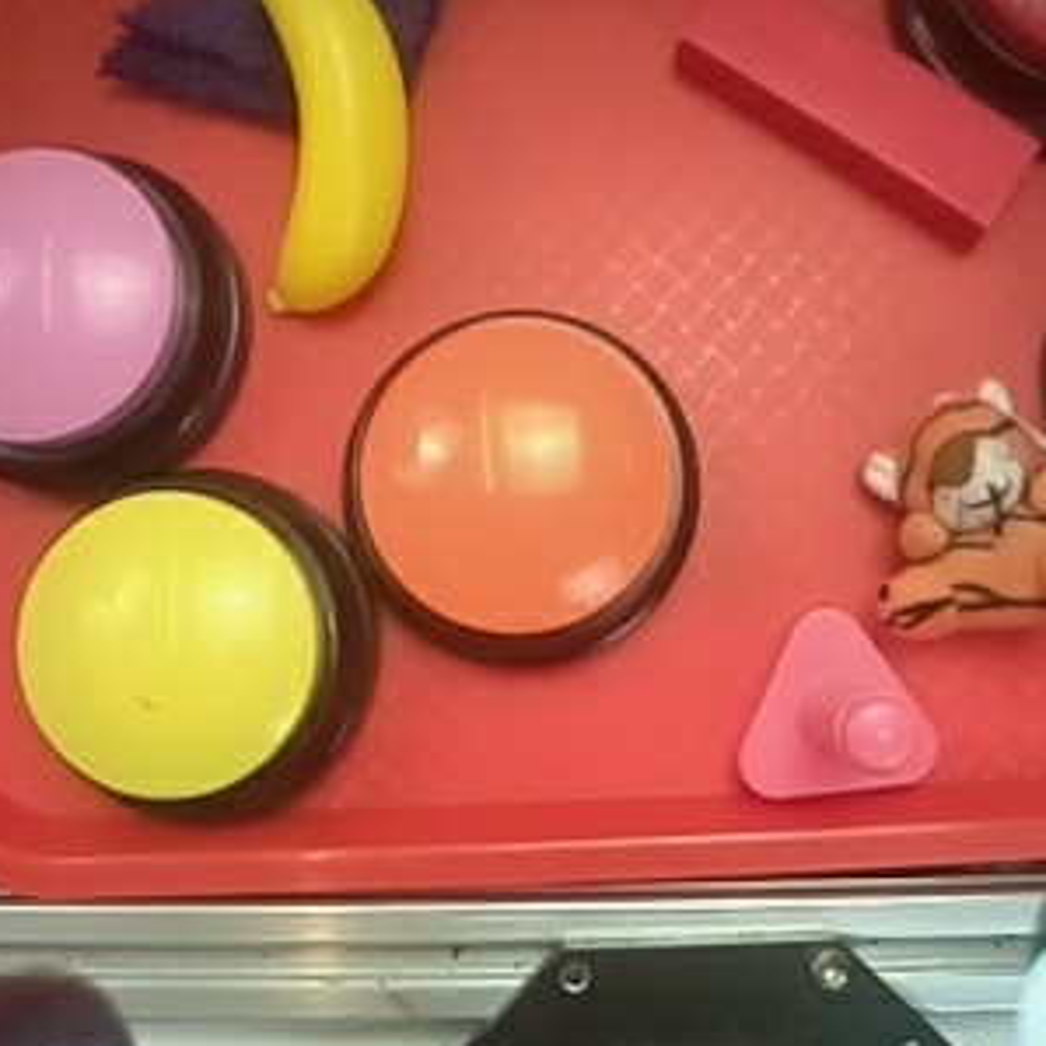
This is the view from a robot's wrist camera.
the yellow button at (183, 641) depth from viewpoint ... 25 centimeters
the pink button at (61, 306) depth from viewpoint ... 26 centimeters
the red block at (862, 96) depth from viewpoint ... 28 centimeters
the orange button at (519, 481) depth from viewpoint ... 26 centimeters
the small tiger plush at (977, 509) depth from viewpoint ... 26 centimeters
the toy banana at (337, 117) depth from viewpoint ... 27 centimeters
